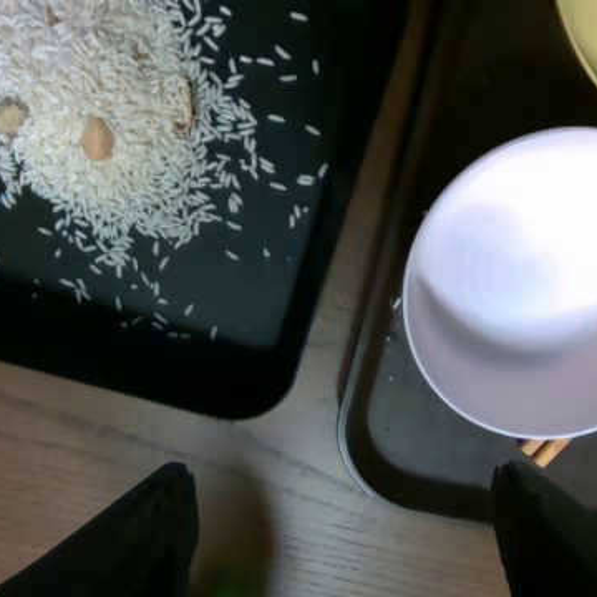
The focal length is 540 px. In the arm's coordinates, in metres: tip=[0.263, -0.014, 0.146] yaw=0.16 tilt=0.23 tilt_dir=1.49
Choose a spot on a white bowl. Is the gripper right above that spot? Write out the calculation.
White bowl: at (559, 281)
Where the gripper would land: (320, 299)
Gap right in the image: about 0.108 m
Gap up in the image: about 0.009 m
Image right, in the arm's axes = (cos(yaw), sin(yaw)) = (cos(0.16), sin(0.16)) = (0.987, 0.159)
Image up, in the arm's axes = (-sin(yaw), cos(yaw)) = (-0.159, 0.987)
Move = gap right * image right + gap up * image up = 0.108 * (0.987, 0.159) + 0.009 * (-0.159, 0.987) = (0.105, 0.026) m
New position = tip + move = (0.263, -0.014) + (0.105, 0.026) = (0.368, 0.012) m
Distance to move = sqrt(0.105^2 + 0.026^2) = 0.108 m
Lined up (within 0.02 m)? 0.108 >= 0.02, so no
